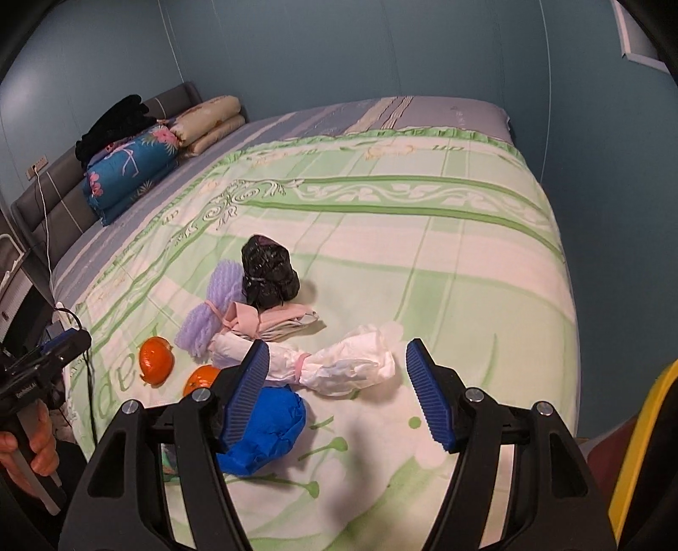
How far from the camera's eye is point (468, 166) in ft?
1.217

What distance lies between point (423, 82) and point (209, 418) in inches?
62.32

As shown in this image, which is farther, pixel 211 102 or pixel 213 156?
pixel 211 102

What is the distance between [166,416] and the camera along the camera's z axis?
0.207 feet

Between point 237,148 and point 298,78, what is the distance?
2.411 feet

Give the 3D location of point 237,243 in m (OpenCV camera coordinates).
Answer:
(-0.167, -0.052, 0.402)

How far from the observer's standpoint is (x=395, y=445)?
0.497 feet

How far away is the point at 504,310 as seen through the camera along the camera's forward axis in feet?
0.647

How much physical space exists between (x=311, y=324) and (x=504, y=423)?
0.216m

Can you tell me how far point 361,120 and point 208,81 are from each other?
1.645 m

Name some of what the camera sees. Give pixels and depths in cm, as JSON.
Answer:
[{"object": "bed", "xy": [466, 263], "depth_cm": 24.4}]

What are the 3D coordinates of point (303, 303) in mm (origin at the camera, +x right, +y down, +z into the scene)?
(-39, 31, 286)

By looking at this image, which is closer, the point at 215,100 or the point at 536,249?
the point at 536,249

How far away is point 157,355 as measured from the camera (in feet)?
0.814

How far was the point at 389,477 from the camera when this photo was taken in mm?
136

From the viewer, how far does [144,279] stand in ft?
1.389

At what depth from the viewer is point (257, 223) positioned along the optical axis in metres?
0.431

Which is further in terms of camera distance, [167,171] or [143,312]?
[167,171]
